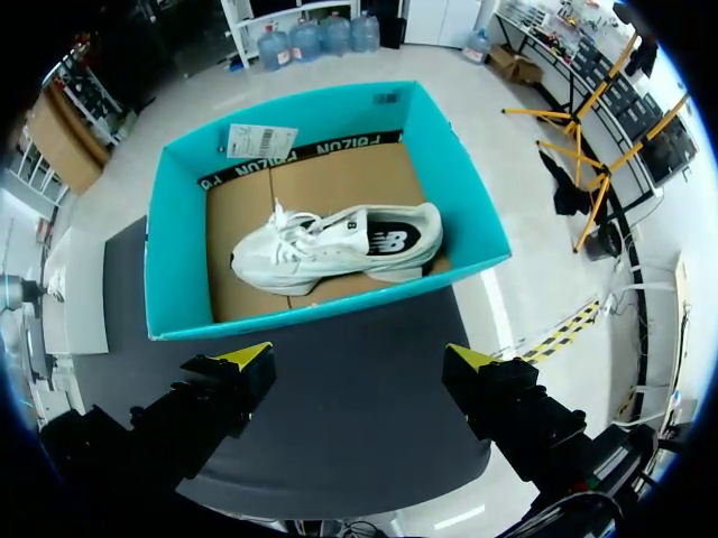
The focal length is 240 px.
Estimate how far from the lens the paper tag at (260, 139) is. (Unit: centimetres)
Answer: 31.5 centimetres, roughly.
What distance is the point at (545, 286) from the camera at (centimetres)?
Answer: The point at (545, 286) sits about 113.3 centimetres away.
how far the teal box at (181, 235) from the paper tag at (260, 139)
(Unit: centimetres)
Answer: About 19.5 centimetres apart.
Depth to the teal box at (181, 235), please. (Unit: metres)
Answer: Roughly 0.283 metres from the viewpoint.
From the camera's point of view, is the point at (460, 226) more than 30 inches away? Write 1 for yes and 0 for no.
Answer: 0
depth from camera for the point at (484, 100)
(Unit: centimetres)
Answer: 149.9 centimetres or so.
